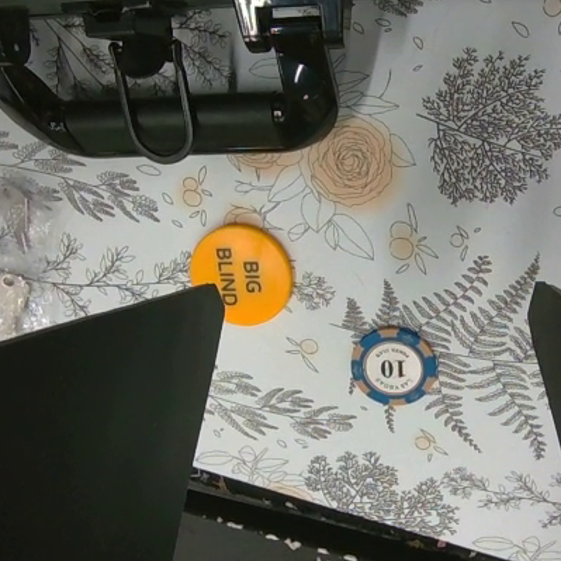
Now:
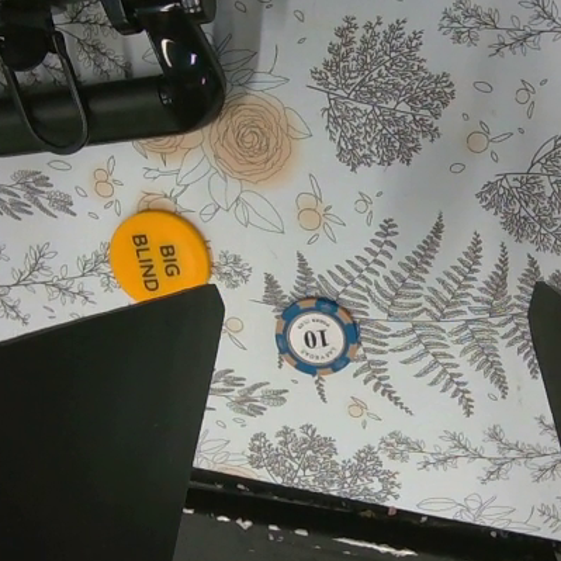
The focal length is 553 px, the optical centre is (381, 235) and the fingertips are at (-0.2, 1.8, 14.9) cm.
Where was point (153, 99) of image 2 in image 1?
[265, 115]
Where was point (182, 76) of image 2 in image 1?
[297, 96]
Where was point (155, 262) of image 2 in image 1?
[236, 277]
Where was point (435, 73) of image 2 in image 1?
[551, 114]
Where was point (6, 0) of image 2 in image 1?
[139, 8]
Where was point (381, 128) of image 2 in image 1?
[488, 164]
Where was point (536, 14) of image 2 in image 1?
out of view
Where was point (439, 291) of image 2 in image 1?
[525, 332]
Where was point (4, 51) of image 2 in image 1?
[121, 56]
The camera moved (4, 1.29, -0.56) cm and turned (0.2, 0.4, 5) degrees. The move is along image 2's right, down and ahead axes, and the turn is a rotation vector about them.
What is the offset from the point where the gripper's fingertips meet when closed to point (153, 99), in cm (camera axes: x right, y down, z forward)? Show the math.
Same point in image 1: (265, 115)
Lens distortion: small
Corrected for the turn = (265, 115) rotated by (-0.2, -0.4, -5) degrees = (251, 128)
Parallax in x = 251 - 153 = 98 px
Pixels from centre = 251 - 381 = -130 px
Depth = (focal length * move right - pixels from centre * move ahead) / parallax = (553 * 4 - (-130) * (-0.56)) / 98 = (2212 - 72.8) / 98 = 2139.2 / 98 = 21.8 cm
Right of the camera = (x - centre x) * depth / focal length = (153 - 381) * 21.8 / 553 = -9.0 cm
Down from the camera = (y - centre y) * depth / focal length = (99 - 235) * 21.8 / 553 = -5.4 cm
Offset = (right, down, depth) - fingertips = (-9.0, -5.4, 21.8) - (-0.2, 1.8, 14.9) = (-8.8, -7.2, 6.9) cm
Would the fingertips close on that exact spot? no
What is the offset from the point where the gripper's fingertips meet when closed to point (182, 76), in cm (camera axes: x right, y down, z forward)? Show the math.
Same point in image 1: (297, 96)
Lens distortion: small
Corrected for the turn = (297, 96) rotated by (-0.2, -0.4, -5) degrees = (281, 106)
Parallax in x = 281 - 182 = 99 px
Pixels from centre = 281 - 381 = -100 px
Depth = (focal length * move right - pixels from centre * move ahead) / parallax = (553 * 4 - (-100) * (-0.56)) / 99 = (2212 - 56) / 99 = 2156 / 99 = 21.8 cm
Right of the camera = (x - centre x) * depth / focal length = (182 - 381) * 21.8 / 553 = -7.8 cm
Down from the camera = (y - centre y) * depth / focal length = (76 - 235) * 21.8 / 553 = -6.3 cm
Offset = (right, down, depth) - fingertips = (-7.8, -6.3, 21.8) - (-0.2, 1.8, 14.9) = (-7.6, -8.1, 6.9) cm
Would the fingertips close on that exact spot? no
